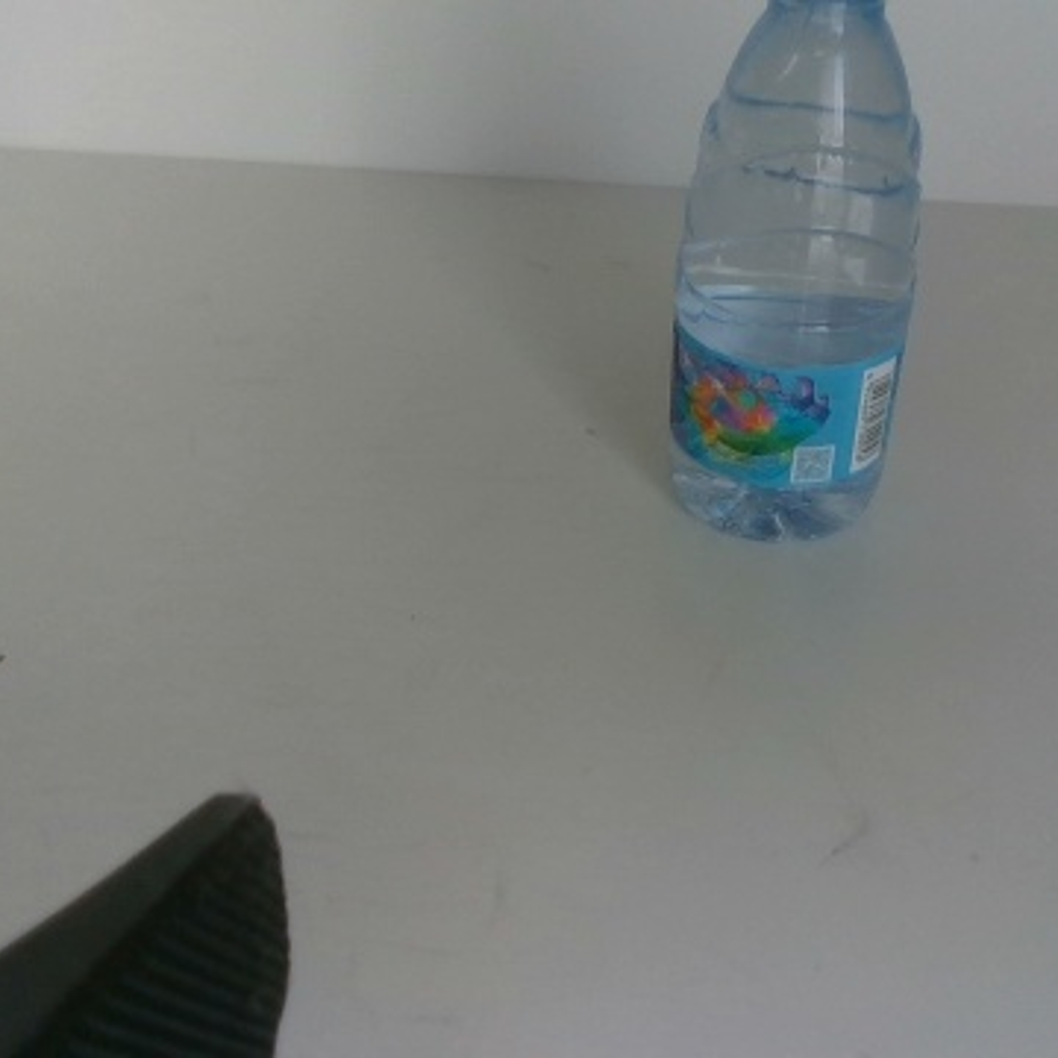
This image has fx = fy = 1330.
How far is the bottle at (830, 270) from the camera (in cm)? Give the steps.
Real span ≈ 6.2 cm
Endpoints: (680, 262), (912, 275)
Span in the image = √((912 - 680)² + (275 - 262)²) = 232 px
Depth = focal length · real span / span in the image = 1330 · 6.2 / 232 = 35.5 cm
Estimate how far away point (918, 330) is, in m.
0.506
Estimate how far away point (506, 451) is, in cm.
42.6
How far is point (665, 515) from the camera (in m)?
0.401
